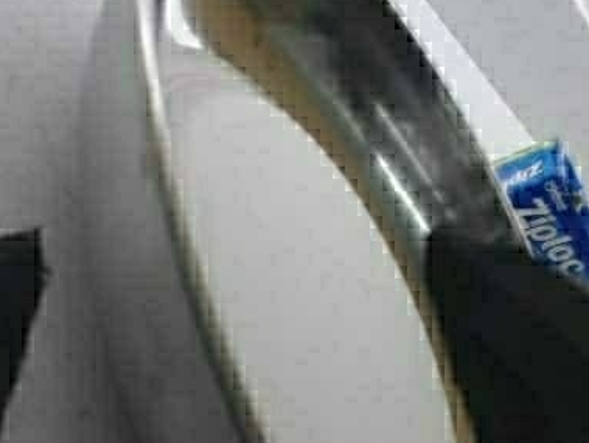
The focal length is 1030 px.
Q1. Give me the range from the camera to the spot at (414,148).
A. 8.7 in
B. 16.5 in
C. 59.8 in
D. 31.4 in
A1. B

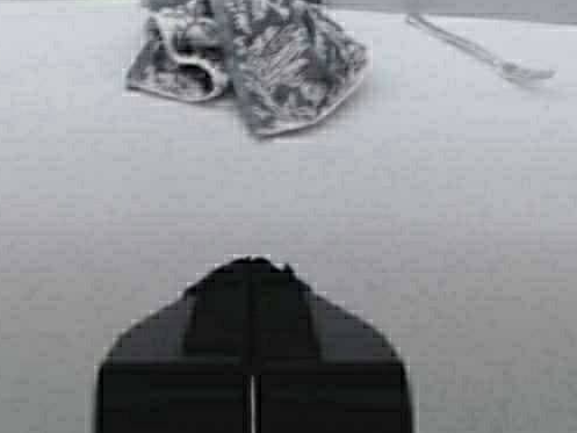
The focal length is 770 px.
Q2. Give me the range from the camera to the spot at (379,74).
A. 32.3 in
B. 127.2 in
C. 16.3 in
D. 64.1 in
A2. A

